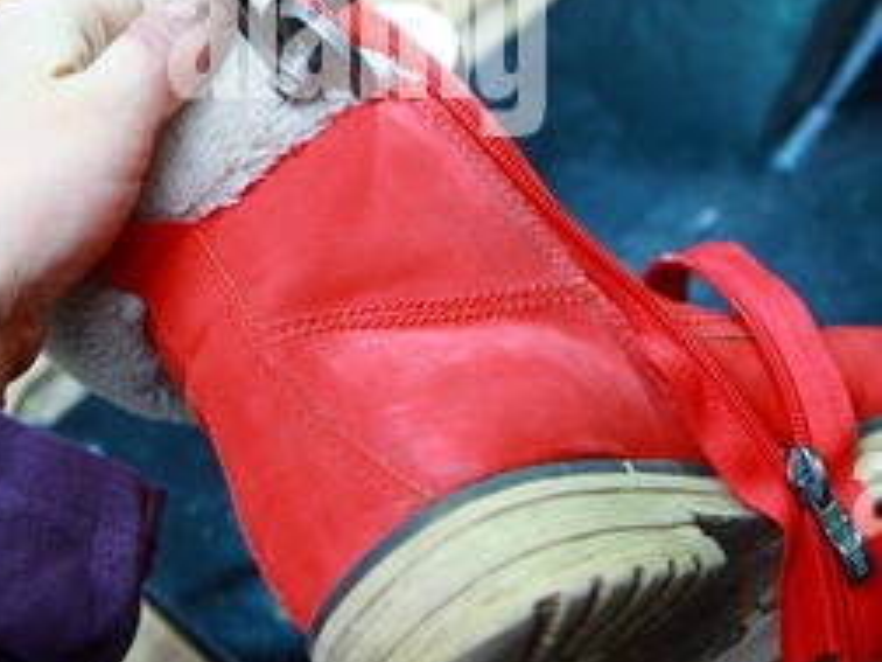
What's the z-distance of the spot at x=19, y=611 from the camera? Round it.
66 cm
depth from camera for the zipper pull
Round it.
71 cm
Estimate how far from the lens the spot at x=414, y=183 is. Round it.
71 cm
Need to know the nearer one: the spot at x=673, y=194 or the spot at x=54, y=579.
The spot at x=54, y=579
